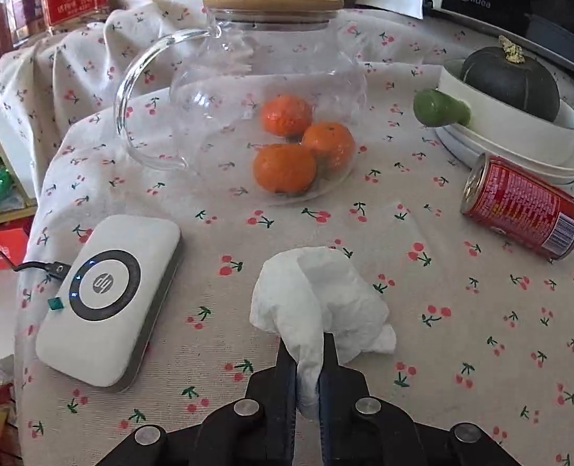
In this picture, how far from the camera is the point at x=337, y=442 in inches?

2.4

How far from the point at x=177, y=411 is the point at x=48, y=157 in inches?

12.9

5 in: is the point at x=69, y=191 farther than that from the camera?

yep

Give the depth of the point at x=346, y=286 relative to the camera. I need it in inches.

4.6

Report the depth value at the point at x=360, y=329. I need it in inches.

4.6

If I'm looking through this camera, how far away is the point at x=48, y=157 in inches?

11.2

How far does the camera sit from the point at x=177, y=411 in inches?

4.5

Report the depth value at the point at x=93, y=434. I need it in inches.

4.0

